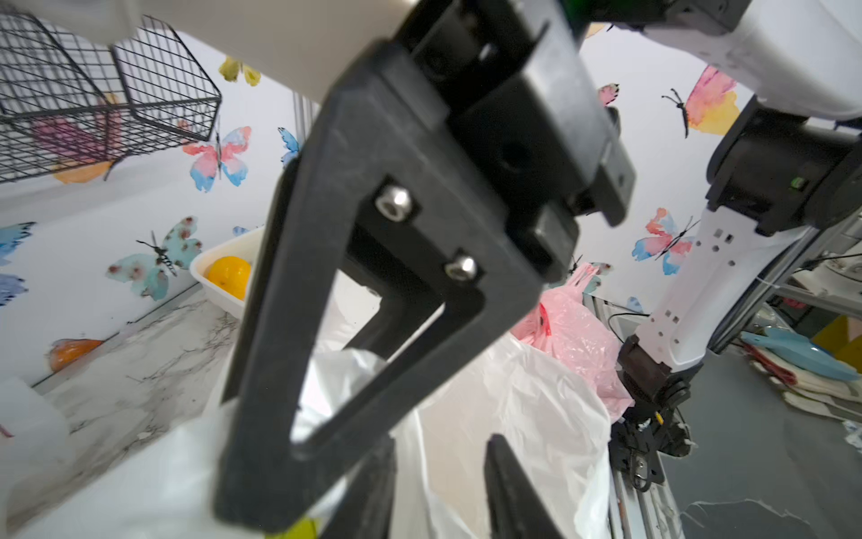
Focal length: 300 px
how far left or right do the fingers have to go to be in line with the pink bag at (561, 328)
(Unit: centimetres) No need to be exact.
Should be 17 centimetres to the right.

How far forward must the end effector still travel before its fingertips draw level with the pink bag at (561, 328), in centimetres? No need to be exact.
About 27 centimetres.

